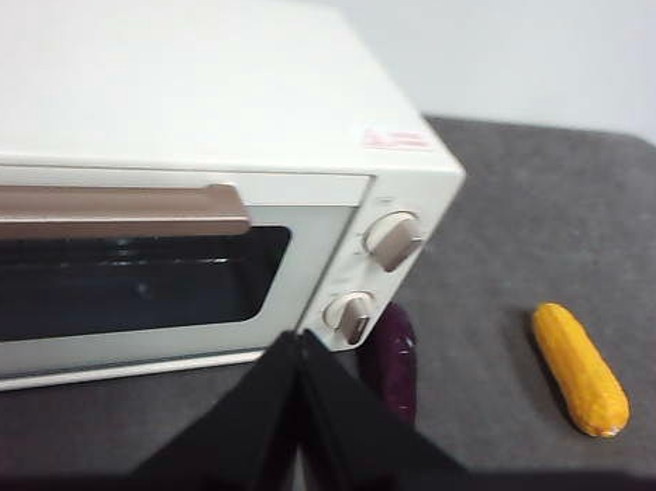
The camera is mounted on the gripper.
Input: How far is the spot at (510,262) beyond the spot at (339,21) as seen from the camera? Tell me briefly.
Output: Looks like 21.6 centimeters.
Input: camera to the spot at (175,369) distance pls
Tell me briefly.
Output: 42.4 centimeters or so.
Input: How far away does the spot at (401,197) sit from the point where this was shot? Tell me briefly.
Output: Maybe 37.1 centimeters.
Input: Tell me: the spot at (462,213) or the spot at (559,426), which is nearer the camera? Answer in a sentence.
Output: The spot at (559,426) is nearer the lens.
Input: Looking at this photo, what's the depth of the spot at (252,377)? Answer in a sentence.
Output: It's roughly 10.7 centimeters from the lens.
